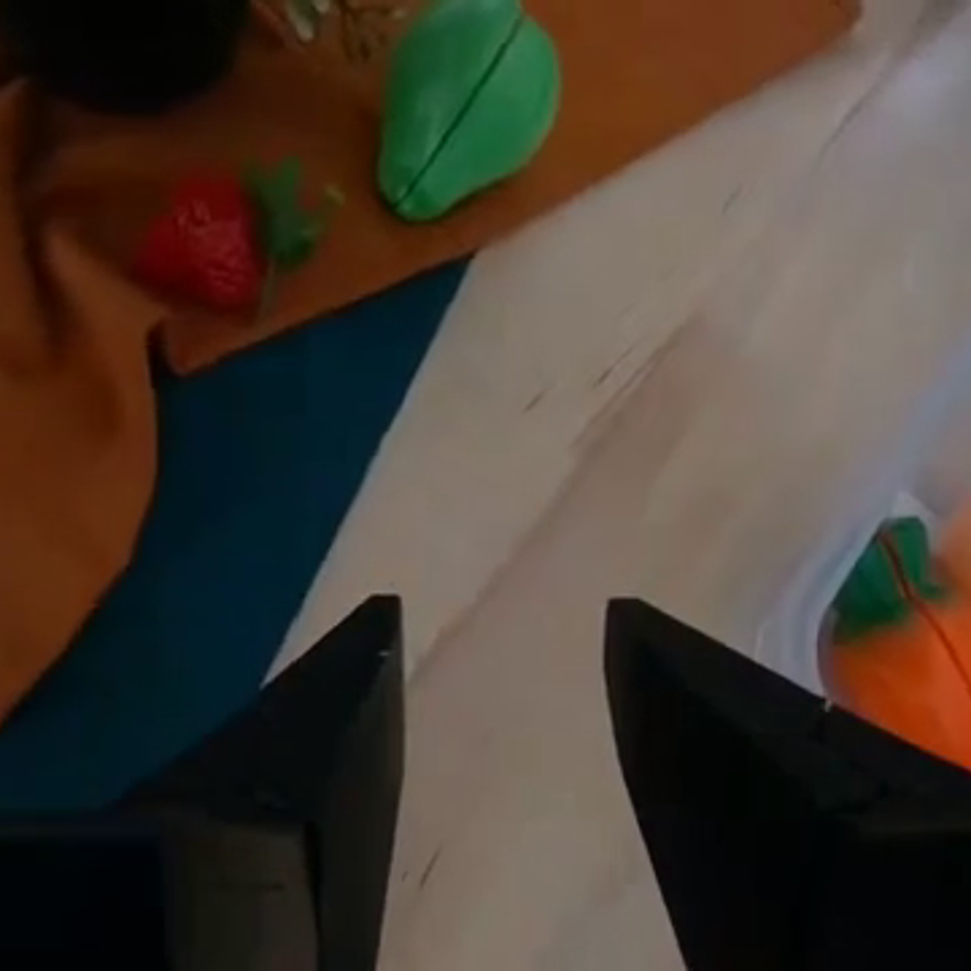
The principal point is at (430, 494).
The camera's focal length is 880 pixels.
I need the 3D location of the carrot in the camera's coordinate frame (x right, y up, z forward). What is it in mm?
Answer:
(123, -44, 218)
